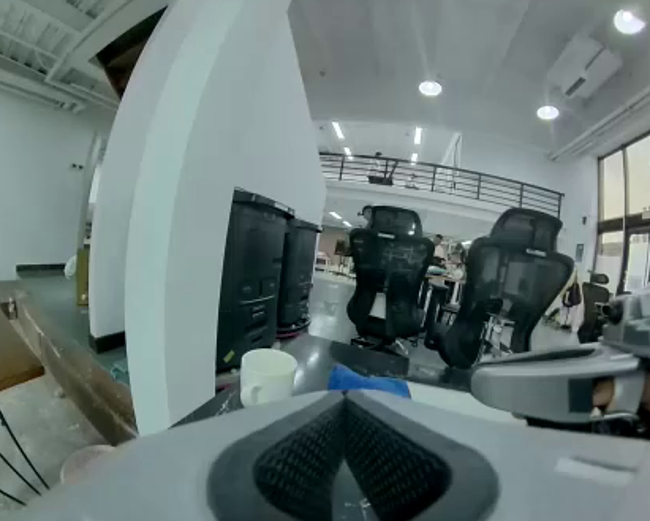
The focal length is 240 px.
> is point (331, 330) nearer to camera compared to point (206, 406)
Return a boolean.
False
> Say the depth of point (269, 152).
101.9 in
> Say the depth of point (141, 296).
24.7 in
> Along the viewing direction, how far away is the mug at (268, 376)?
11.3 in
